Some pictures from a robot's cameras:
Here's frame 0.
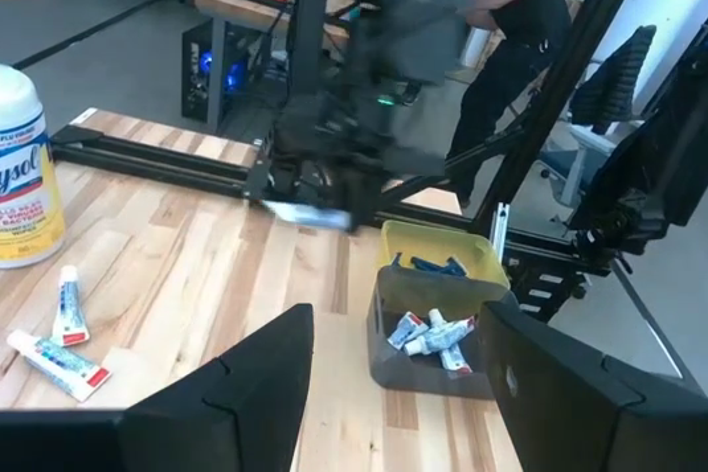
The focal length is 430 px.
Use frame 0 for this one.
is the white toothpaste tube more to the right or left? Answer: Left
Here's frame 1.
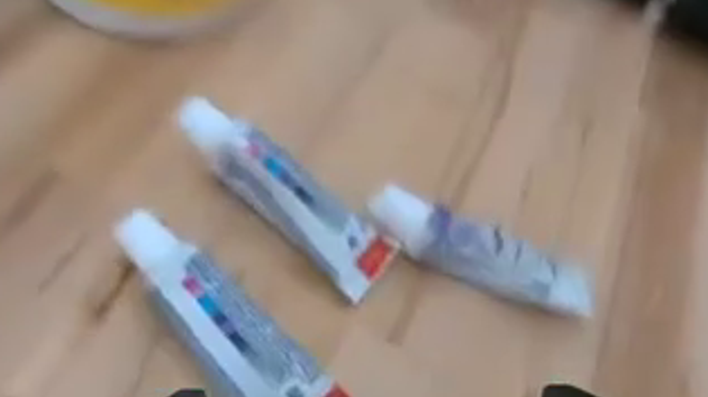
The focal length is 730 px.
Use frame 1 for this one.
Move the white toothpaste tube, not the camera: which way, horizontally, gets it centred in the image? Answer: Left
